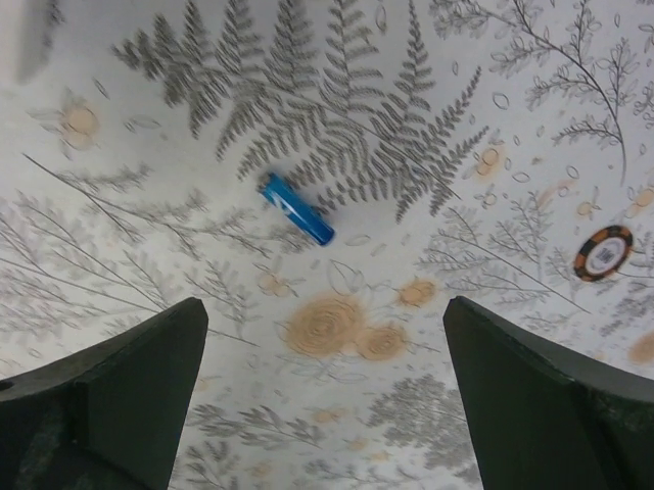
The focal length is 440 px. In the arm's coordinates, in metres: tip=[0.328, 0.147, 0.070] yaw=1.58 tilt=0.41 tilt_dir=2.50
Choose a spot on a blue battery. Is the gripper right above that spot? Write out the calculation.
Blue battery: at (276, 191)
Where the gripper would land: (292, 225)
Offset right in the picture ≈ -0.006 m
Offset up in the picture ≈ 0.017 m
Picture right, in the arm's axes = (cos(yaw), sin(yaw)) = (cos(1.58), sin(1.58)) = (-0.009, 1.000)
Picture up, in the arm's axes = (-sin(yaw), cos(yaw)) = (-1.000, -0.009)
Move = offset right · picture right + offset up · picture up = -0.006 · (-0.009, 1.000) + 0.017 · (-1.000, -0.009) = (-0.017, -0.006) m
Goal = tip + move = (0.328, 0.147) + (-0.017, -0.006) = (0.311, 0.141) m
Distance to move = √((-0.017)² + (-0.006)²) = 0.018 m
Lined up (within 0.02 m)? 0.018 < 0.02, so yes
